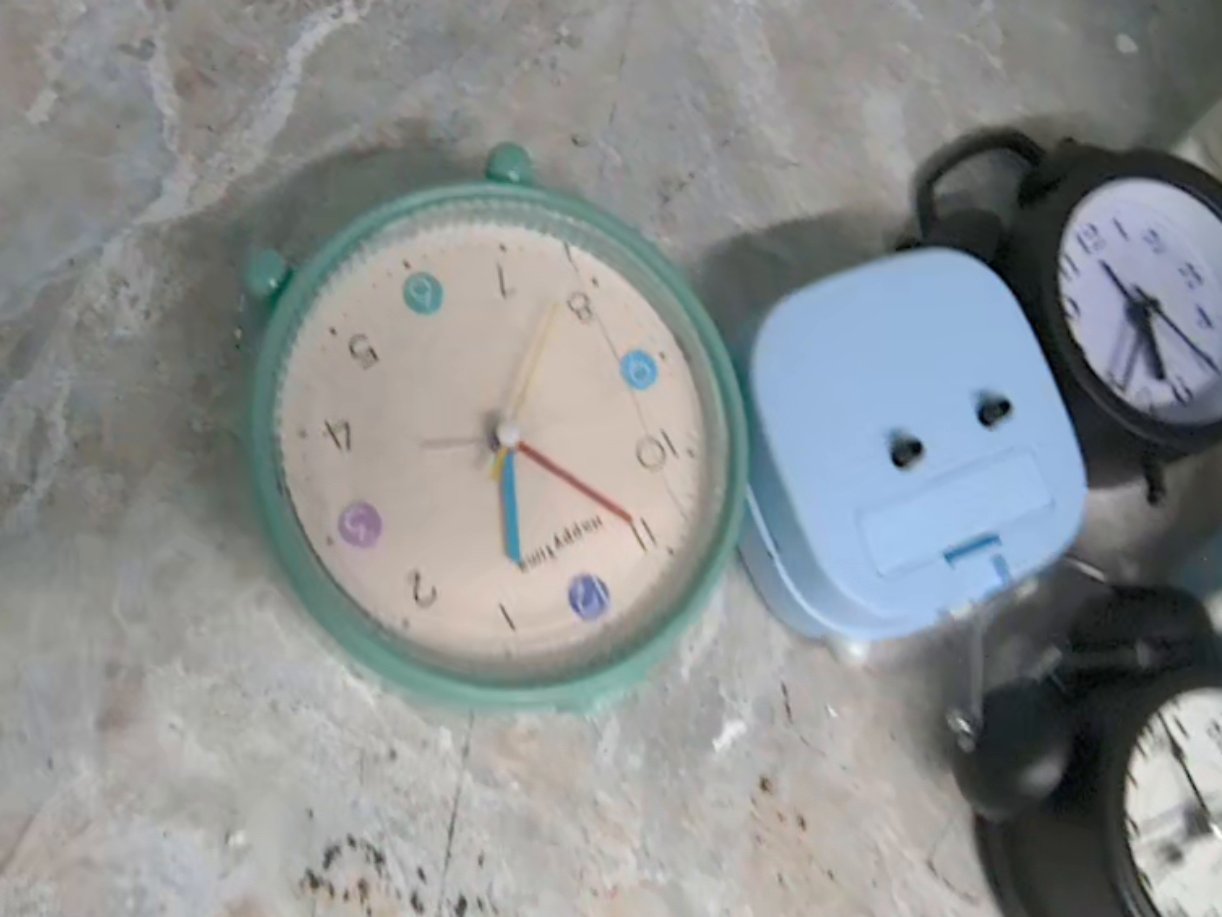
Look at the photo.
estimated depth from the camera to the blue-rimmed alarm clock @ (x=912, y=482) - 0.287 m
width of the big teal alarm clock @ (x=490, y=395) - 0.124 m
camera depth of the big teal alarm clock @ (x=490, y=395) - 0.274 m
